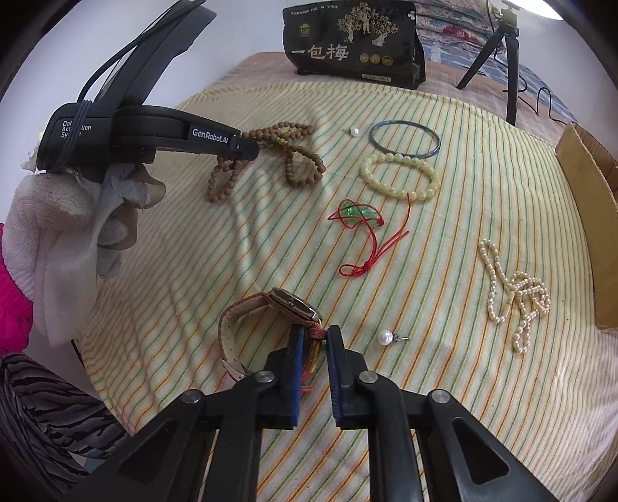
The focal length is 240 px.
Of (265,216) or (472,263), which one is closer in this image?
(472,263)

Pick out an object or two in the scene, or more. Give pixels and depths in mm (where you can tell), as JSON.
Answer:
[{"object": "dark bangle", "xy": [403, 138]}, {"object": "wristwatch", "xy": [289, 302], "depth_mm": 125}, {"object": "cream bead bracelet", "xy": [399, 176]}, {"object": "pearl strand", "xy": [517, 295]}, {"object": "pearl earring", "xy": [387, 336], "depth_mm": 119}]

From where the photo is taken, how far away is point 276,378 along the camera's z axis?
7.7cm

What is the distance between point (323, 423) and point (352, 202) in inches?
5.70

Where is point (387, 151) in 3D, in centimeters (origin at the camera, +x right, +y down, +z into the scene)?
(6.8, -10.4, 18.5)

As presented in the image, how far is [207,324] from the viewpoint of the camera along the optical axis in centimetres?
14.7

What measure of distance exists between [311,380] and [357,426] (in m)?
0.058

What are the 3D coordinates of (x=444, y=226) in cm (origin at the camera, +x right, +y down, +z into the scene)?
(9.3, -2.9, 14.5)

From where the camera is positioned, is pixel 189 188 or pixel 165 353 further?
pixel 189 188

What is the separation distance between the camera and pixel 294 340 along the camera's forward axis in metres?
0.103

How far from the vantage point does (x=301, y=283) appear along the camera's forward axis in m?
0.148

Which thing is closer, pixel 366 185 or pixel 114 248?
pixel 114 248

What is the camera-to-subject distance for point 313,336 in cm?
11.7

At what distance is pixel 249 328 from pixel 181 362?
0.193ft

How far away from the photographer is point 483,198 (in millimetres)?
148

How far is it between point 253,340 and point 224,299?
0.120 ft

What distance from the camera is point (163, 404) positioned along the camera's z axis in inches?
4.84

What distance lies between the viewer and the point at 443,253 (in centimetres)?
13.7
